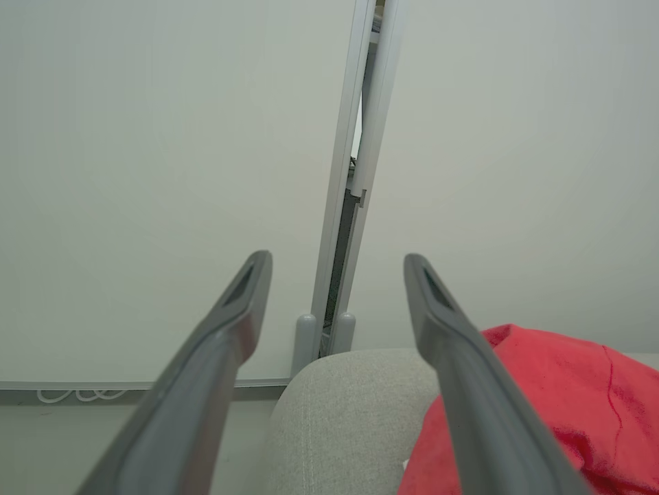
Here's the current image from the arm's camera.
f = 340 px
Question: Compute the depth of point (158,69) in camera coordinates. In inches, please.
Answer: 18.4 in

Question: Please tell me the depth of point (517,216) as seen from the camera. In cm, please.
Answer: 67.4 cm

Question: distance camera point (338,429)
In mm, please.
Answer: 313 mm

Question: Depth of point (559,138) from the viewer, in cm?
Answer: 62.0 cm

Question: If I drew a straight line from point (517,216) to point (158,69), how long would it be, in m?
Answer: 0.684 m

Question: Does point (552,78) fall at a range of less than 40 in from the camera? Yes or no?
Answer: Yes

